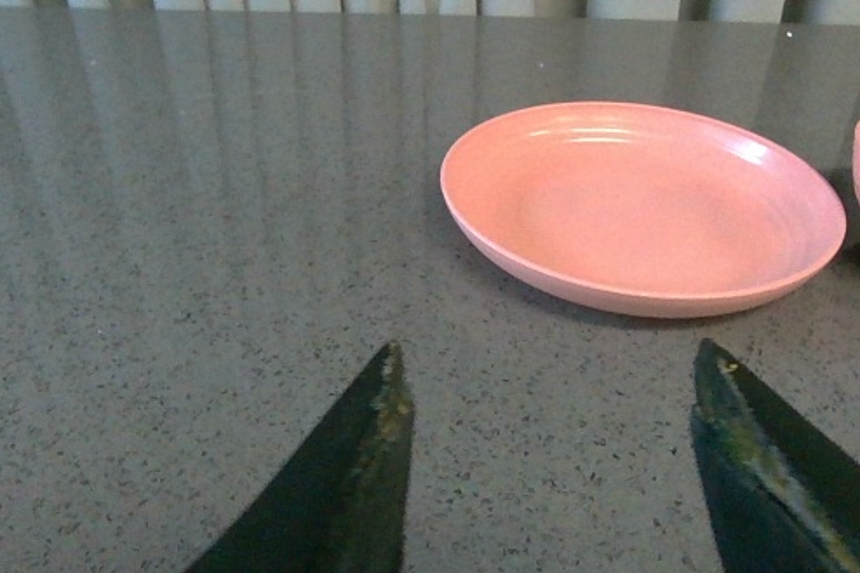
How far is the plate seen at (634, 209) from the end effector fingertips? Tell me briefly. Looks like 26.9 cm.
